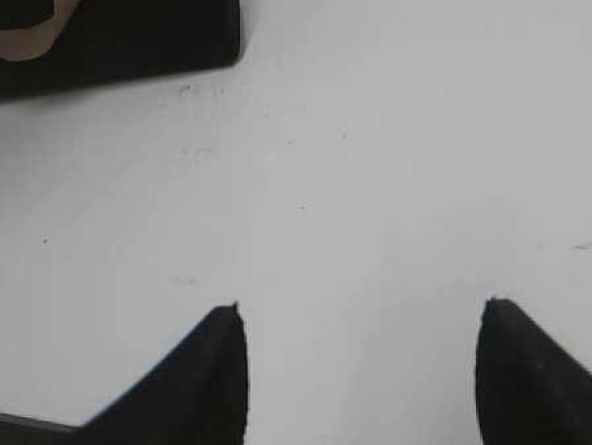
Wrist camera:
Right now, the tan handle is 0.38 metres from the gripper tips.
